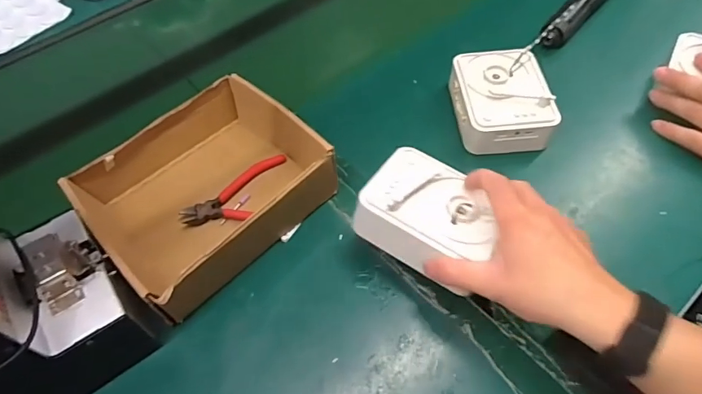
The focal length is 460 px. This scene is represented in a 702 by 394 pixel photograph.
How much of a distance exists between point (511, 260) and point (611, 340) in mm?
82

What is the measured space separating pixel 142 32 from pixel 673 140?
0.822 metres

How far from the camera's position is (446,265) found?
1.203 feet

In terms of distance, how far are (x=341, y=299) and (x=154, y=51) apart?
0.638 m

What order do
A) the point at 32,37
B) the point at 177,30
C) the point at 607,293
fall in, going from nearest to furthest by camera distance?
1. the point at 607,293
2. the point at 32,37
3. the point at 177,30

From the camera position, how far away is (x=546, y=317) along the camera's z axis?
0.323 m

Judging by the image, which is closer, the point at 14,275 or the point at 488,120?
the point at 14,275

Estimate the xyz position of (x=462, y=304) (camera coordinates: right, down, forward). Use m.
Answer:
(0.103, 0.100, 0.428)

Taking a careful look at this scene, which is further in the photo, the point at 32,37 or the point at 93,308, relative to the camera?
the point at 32,37

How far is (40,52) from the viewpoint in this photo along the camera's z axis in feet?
2.335

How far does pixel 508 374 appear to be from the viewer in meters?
0.392

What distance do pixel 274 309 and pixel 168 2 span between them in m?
0.722

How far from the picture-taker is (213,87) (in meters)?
0.514

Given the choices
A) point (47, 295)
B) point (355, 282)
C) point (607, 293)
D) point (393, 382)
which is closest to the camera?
point (607, 293)

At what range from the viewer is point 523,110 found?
50.3 cm

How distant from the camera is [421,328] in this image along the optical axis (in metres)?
0.419

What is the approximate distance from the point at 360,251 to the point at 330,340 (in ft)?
0.307

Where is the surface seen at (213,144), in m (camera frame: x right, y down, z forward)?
(-0.163, -0.063, 0.548)

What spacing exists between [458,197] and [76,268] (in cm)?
32.3

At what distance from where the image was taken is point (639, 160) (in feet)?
1.697

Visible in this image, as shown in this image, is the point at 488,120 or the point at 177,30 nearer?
the point at 488,120

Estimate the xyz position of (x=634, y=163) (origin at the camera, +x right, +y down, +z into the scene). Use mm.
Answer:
(320, -38, 519)

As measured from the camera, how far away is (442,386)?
15.34 inches
